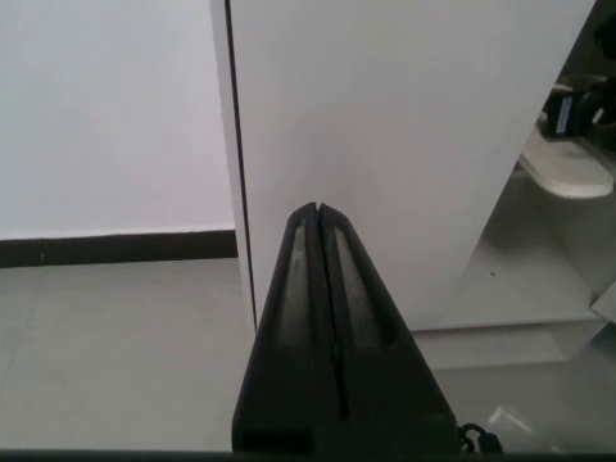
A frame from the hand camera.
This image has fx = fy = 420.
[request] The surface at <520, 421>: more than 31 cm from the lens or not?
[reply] Yes.
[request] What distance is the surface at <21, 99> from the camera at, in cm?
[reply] 41.7 cm.
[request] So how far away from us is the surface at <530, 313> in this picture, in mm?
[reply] 452 mm.
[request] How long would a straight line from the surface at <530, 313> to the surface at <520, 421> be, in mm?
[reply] 142 mm.
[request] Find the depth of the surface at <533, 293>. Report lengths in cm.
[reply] 46.7 cm.
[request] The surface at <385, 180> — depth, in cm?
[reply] 27.7 cm.
